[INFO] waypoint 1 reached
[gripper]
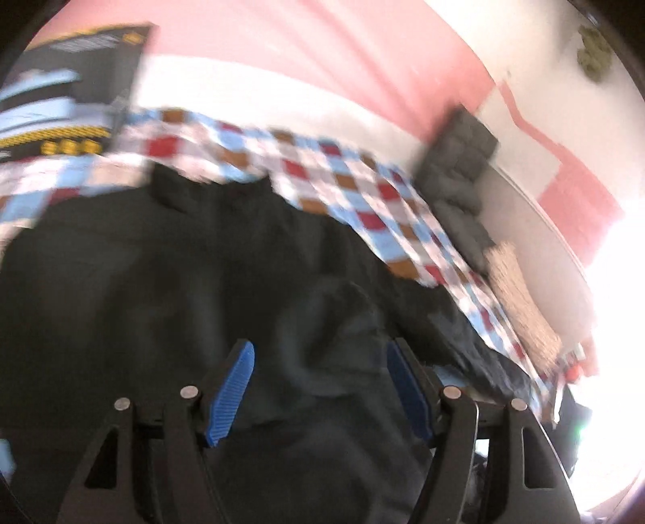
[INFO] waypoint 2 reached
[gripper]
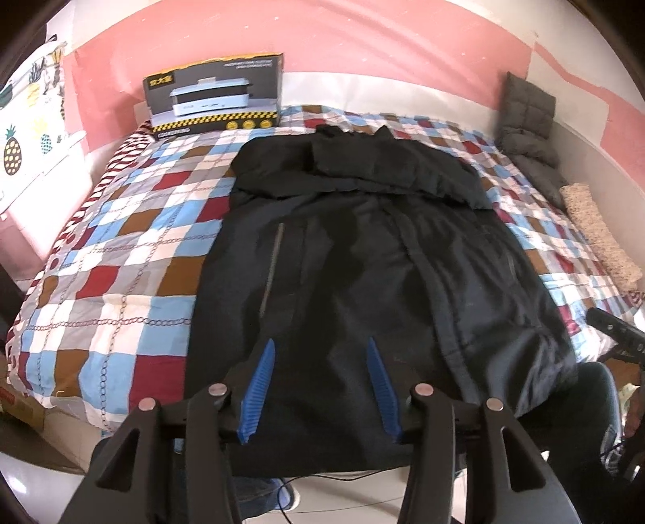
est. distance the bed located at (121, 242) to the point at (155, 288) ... 0.15 m
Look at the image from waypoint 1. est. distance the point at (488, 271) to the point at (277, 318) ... 0.80 m
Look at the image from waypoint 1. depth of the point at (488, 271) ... 0.72 m
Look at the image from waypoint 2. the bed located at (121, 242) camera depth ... 0.30 m
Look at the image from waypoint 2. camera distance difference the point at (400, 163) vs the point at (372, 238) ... 0.08 m
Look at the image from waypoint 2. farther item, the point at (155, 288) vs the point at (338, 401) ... the point at (155, 288)
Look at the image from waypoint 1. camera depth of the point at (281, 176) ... 0.48 m
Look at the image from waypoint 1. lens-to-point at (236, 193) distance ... 0.30 m
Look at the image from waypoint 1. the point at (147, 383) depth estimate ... 0.14 m
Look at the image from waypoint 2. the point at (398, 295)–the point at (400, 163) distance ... 0.26 m
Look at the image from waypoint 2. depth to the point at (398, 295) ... 0.24 m
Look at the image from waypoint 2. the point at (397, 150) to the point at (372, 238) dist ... 0.22 m
